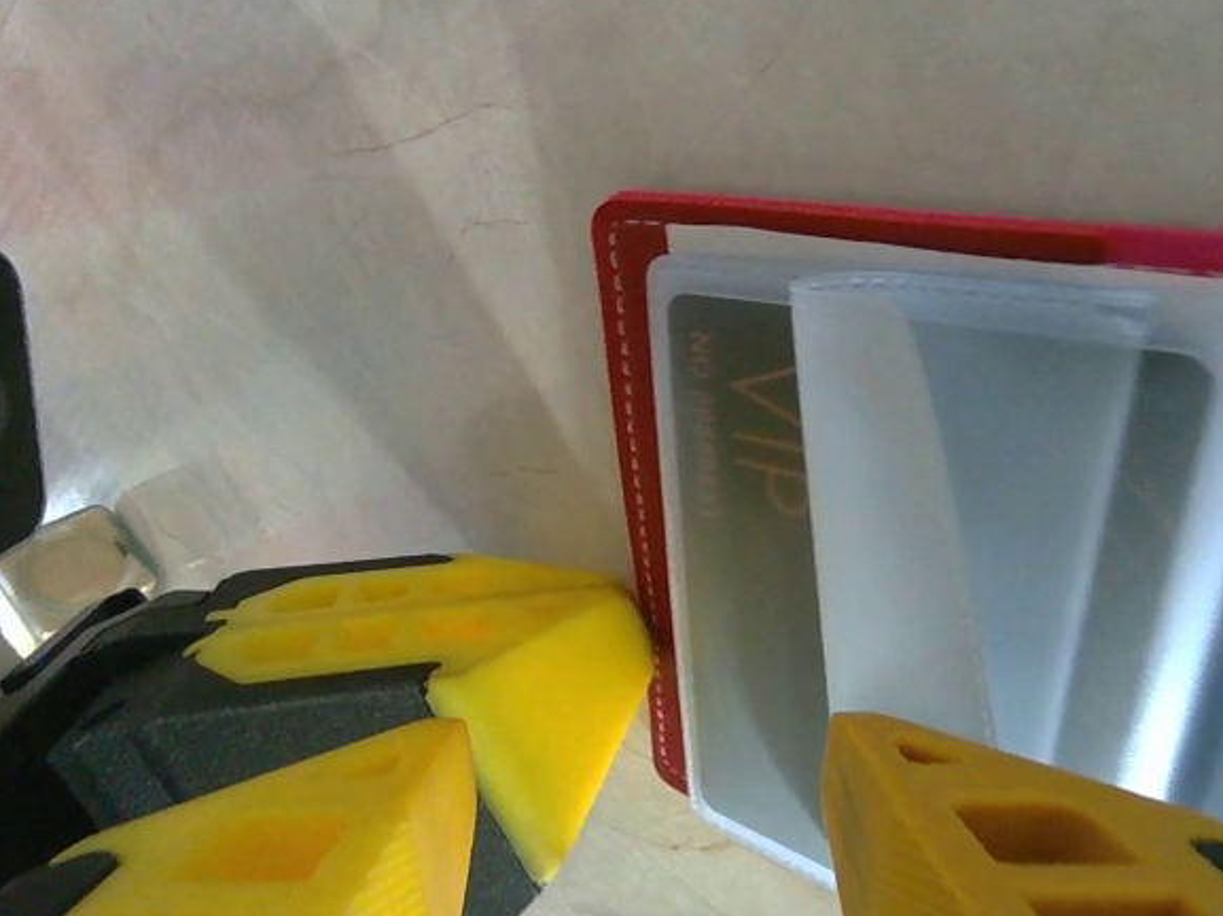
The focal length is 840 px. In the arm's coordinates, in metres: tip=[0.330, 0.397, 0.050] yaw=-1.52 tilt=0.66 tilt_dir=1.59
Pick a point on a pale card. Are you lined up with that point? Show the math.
Pale card: pixel (747, 412)
Spot straight below the gripper: (757, 650)
Gap right in the image ≈ -0.002 m
Gap up in the image ≈ 0.034 m
Image right, in the arm's axes = (cos(yaw), sin(yaw)) = (cos(-1.52), sin(-1.52)) = (0.051, -0.999)
Image up, in the arm's axes = (-sin(yaw), cos(yaw)) = (0.999, 0.051)
Move = gap right × image right + gap up × image up = -0.002 × (0.051, -0.999) + 0.034 × (0.999, 0.051) = (0.034, 0.004) m
New position = tip + move = (0.330, 0.397) + (0.034, 0.004) = (0.364, 0.401) m
Length of the move = √(0.034² + 0.004²) = 0.034 m
Lined up (within 0.02 m)? 0.034 ≥ 0.02, so no
